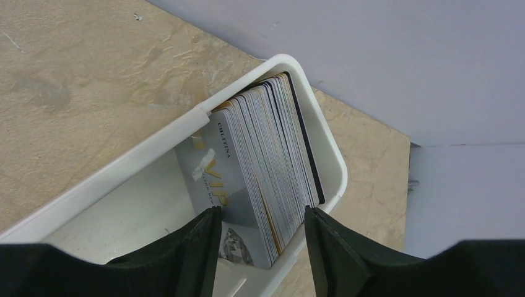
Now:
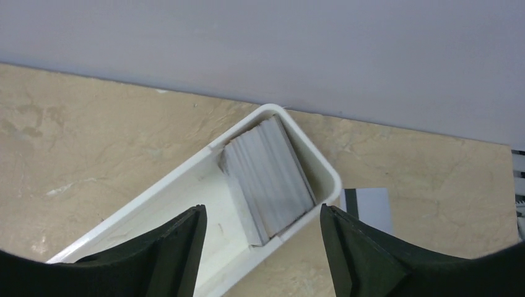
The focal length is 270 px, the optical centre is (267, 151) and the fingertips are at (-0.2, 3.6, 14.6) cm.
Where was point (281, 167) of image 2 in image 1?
[292, 152]
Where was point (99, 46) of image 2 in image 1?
out of view
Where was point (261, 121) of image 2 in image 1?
[269, 78]
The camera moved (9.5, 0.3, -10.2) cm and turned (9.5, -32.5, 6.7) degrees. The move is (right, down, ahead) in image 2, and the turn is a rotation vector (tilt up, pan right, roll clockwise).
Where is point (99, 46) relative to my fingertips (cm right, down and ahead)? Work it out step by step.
Match in image 1: out of view, so can't triangulate
Estimated depth: about 25.9 cm
Right of the camera: about -16.3 cm
Down from the camera: about -10.3 cm
Offset = (right, down, depth) - fingertips = (-16.3, -10.3, 25.9) - (-0.2, 3.6, 14.6) = (-16.1, -13.9, 11.3) cm
Is that point where the fingertips would close? no
